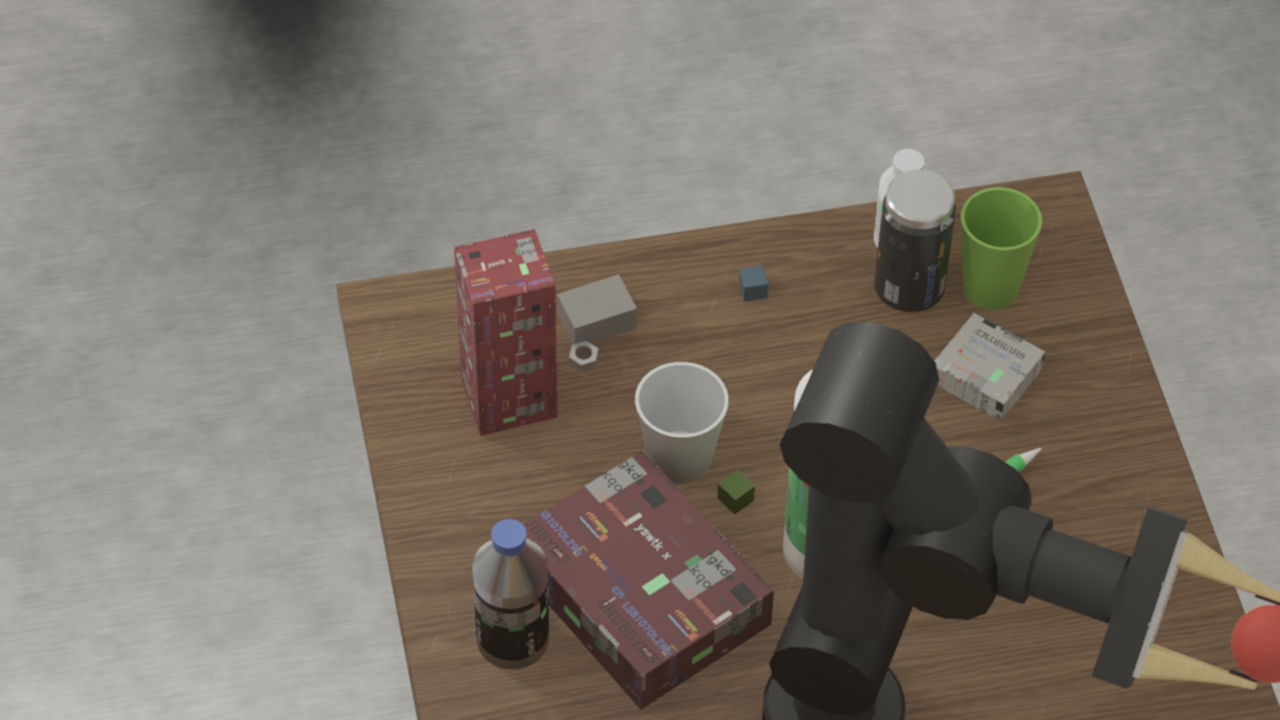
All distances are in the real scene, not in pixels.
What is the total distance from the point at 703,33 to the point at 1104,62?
1.850 ft

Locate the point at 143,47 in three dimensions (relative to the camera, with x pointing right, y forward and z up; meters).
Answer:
(-0.696, 4.593, 0.438)

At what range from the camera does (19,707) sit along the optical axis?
3950 mm

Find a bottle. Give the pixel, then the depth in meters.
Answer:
[511,598], 2.878 meters

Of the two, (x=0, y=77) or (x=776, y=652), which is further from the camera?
(x=0, y=77)

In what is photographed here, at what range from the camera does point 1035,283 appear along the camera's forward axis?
10.652 ft

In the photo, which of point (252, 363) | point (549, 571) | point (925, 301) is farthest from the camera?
point (252, 363)

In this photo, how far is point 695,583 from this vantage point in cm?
296.1

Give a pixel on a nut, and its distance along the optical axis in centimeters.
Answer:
(581, 350), 318.3 centimeters

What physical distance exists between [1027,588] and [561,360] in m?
0.694

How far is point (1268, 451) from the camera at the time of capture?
4.196 meters

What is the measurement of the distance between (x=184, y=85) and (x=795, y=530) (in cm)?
182.6

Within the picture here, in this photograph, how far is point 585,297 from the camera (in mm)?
3190

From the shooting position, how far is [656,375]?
306.5cm

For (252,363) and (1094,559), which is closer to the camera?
(1094,559)

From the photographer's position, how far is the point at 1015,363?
3151mm

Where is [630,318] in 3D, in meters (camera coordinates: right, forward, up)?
(-0.009, 3.192, 0.040)

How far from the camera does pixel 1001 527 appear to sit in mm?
2630

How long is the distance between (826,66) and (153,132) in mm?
938
